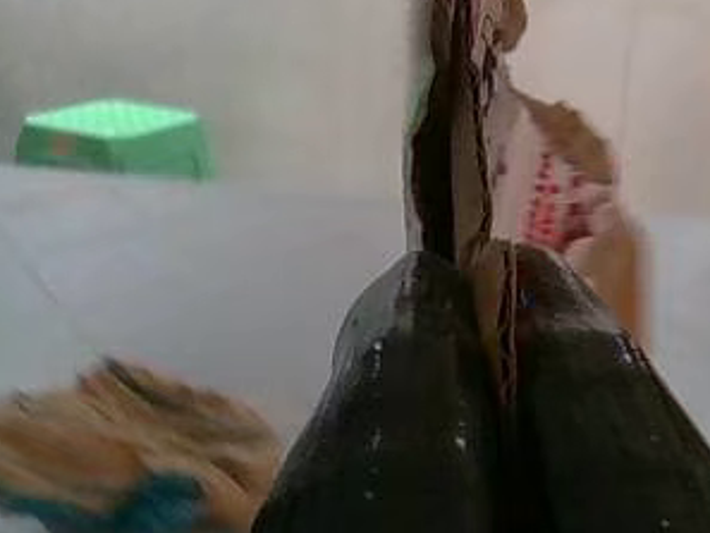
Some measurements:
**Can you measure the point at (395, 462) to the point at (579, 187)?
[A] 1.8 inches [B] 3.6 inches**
[B] 3.6 inches

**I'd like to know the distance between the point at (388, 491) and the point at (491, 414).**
0.5 inches

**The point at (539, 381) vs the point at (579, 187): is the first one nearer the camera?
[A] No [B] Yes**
[B] Yes

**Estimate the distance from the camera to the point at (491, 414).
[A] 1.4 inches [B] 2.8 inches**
[B] 2.8 inches

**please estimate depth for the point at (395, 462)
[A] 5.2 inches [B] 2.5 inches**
[B] 2.5 inches

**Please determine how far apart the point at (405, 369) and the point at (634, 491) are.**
0.7 inches

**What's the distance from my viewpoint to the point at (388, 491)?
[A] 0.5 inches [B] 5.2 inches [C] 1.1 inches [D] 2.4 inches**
[D] 2.4 inches

